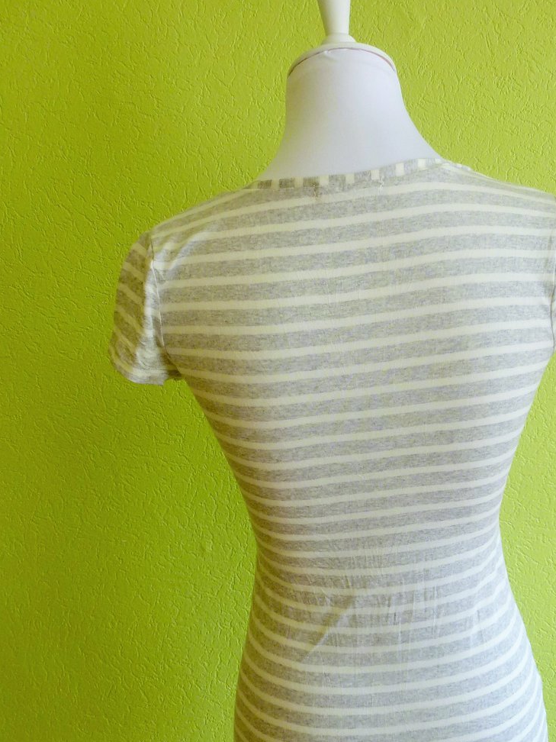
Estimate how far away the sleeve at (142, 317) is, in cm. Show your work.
Edge pixels: (134, 243), (160, 384)
Physical span: about 13.7 cm
Apparent span = sqrt((160 - 134)^2 + (384 - 243)^2) = 143 px
Focal length: about 730 px
Distance from the camera = focal length * physical span / apparent span = 730 * 13.7 / 143 = 69.9 cm
